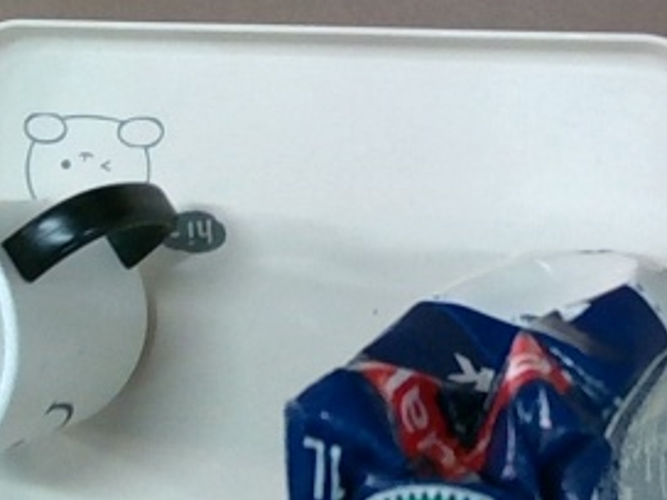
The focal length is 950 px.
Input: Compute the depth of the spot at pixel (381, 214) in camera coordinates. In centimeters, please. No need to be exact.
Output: It's about 36 centimeters away.
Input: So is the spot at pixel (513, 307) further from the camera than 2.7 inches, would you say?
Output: Yes
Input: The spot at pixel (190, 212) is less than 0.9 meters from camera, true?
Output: Yes
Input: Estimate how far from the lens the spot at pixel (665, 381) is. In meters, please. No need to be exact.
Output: Close to 0.17 meters.
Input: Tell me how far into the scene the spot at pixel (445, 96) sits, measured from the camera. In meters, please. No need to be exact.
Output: 0.34 meters, roughly.
